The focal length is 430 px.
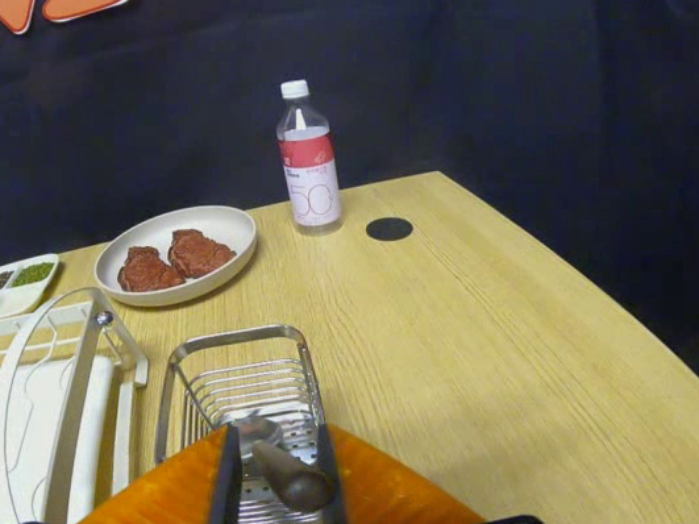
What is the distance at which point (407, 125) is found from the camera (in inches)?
24.27

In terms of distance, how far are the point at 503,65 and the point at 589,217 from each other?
12.57 inches

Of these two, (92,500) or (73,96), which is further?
(73,96)

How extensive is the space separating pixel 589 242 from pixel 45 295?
834mm

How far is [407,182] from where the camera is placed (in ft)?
1.981

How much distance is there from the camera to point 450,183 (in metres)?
0.585

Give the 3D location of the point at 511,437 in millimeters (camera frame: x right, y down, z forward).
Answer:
(102, 119, 227)

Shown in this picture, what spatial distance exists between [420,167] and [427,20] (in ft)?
0.871

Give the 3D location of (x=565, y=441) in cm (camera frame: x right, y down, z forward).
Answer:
(13.7, 12.3, 21.8)

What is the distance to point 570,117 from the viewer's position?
0.611 m

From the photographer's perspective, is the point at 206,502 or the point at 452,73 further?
the point at 452,73

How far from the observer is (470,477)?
0.676ft

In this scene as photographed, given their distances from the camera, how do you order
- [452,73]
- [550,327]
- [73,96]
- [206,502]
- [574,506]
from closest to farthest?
[206,502], [574,506], [550,327], [73,96], [452,73]

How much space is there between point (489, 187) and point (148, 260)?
55.4 cm

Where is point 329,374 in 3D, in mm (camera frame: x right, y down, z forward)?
(-12, 90, 294)

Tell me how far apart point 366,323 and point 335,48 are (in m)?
0.431

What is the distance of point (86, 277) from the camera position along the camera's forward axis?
462 mm

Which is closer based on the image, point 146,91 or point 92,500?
point 92,500

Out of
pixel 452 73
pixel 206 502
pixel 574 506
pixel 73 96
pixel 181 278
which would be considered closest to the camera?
pixel 206 502

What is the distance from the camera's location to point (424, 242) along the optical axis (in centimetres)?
44.6

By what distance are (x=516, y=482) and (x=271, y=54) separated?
0.588 meters

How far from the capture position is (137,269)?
1.415ft

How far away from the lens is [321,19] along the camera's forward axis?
495 millimetres
